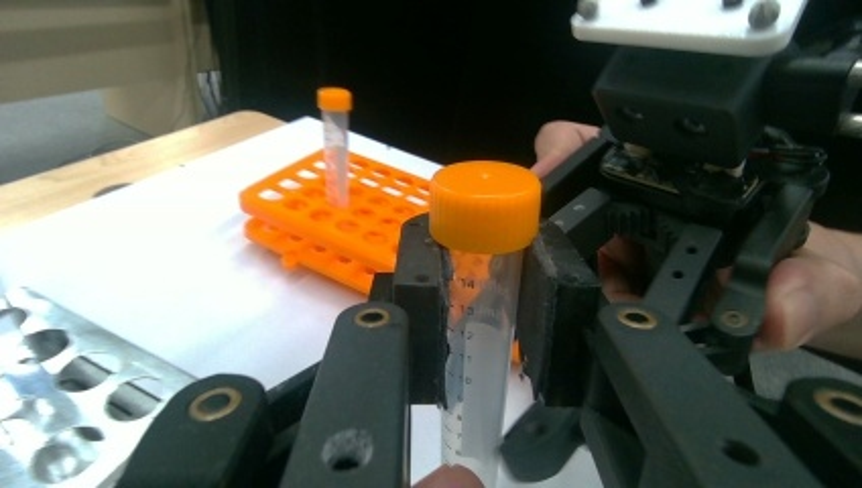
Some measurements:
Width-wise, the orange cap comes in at 21 mm.
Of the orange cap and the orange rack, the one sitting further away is the orange rack.
